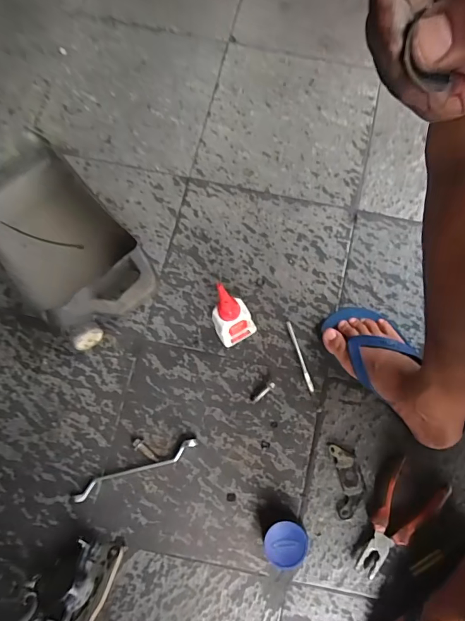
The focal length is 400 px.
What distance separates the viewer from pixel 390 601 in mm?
485

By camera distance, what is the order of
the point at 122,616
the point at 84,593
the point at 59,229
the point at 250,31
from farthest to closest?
the point at 250,31 > the point at 59,229 > the point at 122,616 > the point at 84,593

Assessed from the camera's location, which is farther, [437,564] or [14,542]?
[14,542]

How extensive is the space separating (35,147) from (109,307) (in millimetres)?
331

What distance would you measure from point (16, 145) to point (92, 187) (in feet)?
0.396

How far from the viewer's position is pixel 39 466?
614 millimetres

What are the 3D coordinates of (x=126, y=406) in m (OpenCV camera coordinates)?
(-0.162, 0.153, 0.631)

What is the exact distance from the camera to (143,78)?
843 millimetres

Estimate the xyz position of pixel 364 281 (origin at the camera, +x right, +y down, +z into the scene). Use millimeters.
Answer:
(222, -45, 651)

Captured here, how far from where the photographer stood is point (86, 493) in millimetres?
583

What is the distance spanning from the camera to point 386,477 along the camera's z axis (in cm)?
54.5

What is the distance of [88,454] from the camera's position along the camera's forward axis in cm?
61.2

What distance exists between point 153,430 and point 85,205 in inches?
15.90

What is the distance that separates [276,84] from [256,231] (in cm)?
31.3

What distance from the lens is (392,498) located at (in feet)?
1.729

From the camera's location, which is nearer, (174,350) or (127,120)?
(174,350)

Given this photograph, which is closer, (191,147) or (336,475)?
(336,475)

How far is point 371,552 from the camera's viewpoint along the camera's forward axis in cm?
50.6

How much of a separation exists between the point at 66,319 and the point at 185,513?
32.7cm

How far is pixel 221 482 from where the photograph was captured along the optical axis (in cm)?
57.3

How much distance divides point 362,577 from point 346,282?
0.449m

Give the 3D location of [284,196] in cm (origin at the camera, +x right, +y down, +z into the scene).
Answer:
(9.6, -19.4, 71.9)

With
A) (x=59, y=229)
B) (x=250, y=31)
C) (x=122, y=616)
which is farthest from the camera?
(x=250, y=31)
